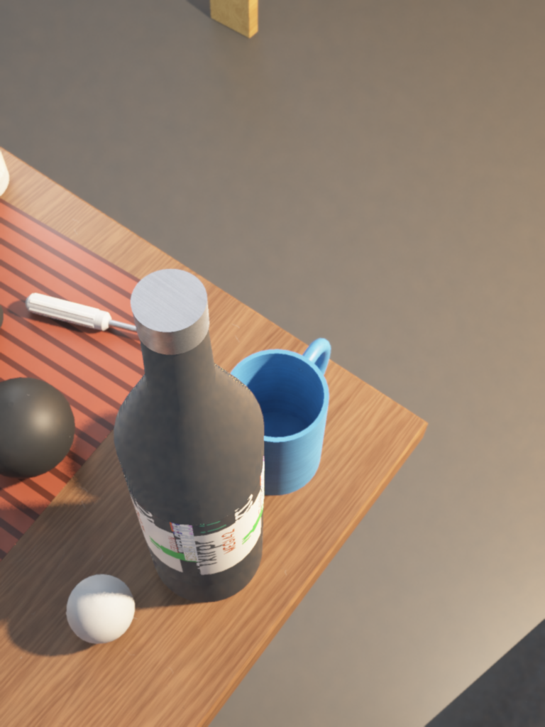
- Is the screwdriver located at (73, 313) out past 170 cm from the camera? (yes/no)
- no
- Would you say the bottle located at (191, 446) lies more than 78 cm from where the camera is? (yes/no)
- no
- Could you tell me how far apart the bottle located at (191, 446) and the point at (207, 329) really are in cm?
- approx. 7.2 cm
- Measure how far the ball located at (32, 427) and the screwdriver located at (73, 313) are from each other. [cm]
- approx. 13.3 cm
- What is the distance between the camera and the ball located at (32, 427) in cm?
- approx. 57.5 cm
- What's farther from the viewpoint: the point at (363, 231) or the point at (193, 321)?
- the point at (363, 231)
